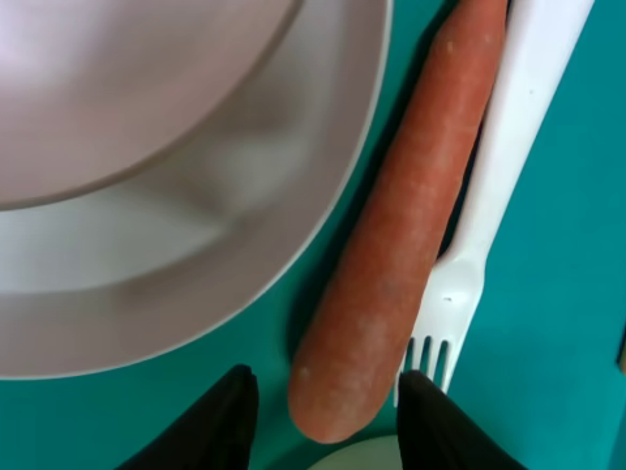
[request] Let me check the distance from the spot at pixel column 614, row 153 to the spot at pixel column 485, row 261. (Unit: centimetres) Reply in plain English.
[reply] Straight-line distance, the spot at pixel column 614, row 153 to the spot at pixel column 485, row 261: 5.0 centimeters.
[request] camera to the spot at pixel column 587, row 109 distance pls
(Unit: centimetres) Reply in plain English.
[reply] Measured from the camera, the spot at pixel column 587, row 109 is 11.6 centimeters away.
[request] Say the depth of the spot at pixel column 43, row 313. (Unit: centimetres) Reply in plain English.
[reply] In camera coordinates, the spot at pixel column 43, row 313 has a depth of 12.4 centimeters.
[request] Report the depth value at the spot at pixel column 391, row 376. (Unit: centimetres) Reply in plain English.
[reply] From the viewpoint of this photo, the spot at pixel column 391, row 376 is 12.0 centimeters away.
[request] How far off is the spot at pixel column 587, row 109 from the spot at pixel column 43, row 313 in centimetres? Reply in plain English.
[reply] As the crow flies, the spot at pixel column 43, row 313 to the spot at pixel column 587, row 109 is 16.6 centimeters.
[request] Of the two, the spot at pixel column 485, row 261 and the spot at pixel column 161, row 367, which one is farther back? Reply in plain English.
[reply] Measured from the camera, the farther of the spot at pixel column 485, row 261 and the spot at pixel column 161, row 367 is the spot at pixel column 161, row 367.
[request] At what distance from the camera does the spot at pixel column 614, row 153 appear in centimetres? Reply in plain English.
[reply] The range from the camera to the spot at pixel column 614, row 153 is 12.2 centimeters.
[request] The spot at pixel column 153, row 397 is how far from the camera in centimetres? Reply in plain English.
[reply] The distance from the camera to the spot at pixel column 153, row 397 comes out to 15.1 centimeters.
